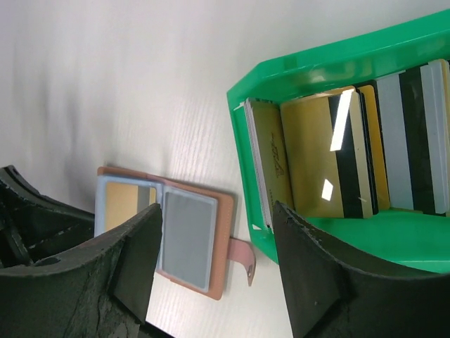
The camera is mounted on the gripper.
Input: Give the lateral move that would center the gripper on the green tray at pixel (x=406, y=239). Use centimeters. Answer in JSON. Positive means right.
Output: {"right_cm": 10.6}
